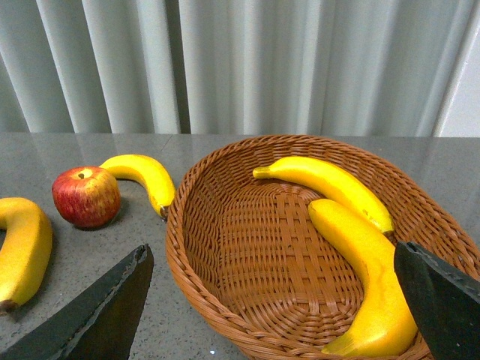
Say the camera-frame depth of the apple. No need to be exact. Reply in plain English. Seen from the camera, the apple lies at a depth of 33 cm.
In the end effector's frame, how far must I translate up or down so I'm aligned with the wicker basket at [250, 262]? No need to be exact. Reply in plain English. The TCP, moving up or down in the gripper's own frame to center on the wicker basket at [250, 262], needs to go 15 cm down.
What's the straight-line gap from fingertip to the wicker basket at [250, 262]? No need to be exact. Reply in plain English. The wicker basket lies roughly 20 cm from the fingertips.
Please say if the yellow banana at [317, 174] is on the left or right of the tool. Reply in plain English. Aligning the TCP with the yellow banana at [317, 174] requires a shift to the right.
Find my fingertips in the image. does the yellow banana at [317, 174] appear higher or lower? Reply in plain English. In the image, the yellow banana at [317, 174] appears higher than the fingertips.
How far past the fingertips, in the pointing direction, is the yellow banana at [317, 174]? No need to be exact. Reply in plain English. The remaining forward travel before the fingers are even with the yellow banana at [317, 174] is 27 cm.
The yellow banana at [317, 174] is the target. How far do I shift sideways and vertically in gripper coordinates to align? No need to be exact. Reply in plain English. The in-plane displacement from the gripper axis to the yellow banana at [317, 174] amounts to 9 cm right and 11 cm down.
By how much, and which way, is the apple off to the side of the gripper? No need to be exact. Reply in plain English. With respect to the gripper tips, the lateral displacement of the apple is 18 cm left.
